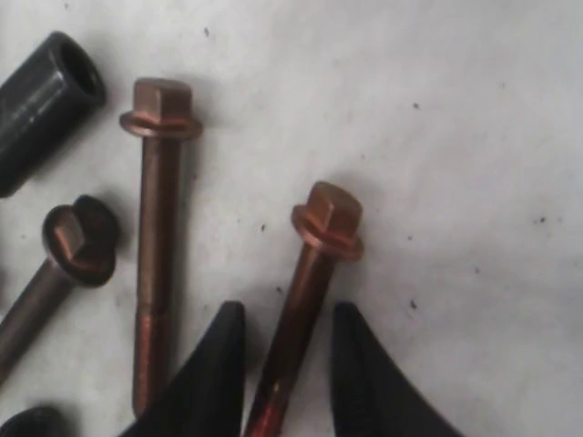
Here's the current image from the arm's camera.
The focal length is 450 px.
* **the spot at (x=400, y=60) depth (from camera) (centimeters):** 10.1
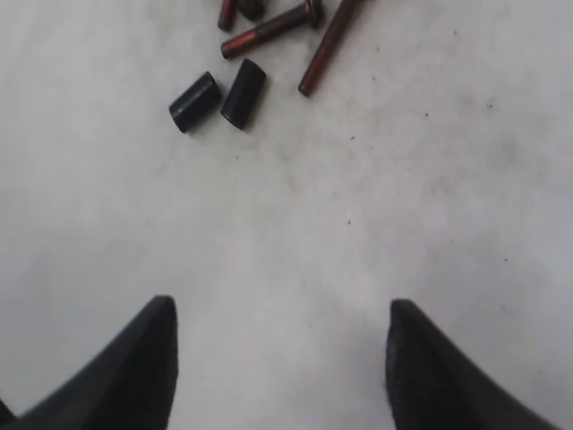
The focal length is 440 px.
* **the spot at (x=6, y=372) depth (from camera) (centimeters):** 29.7
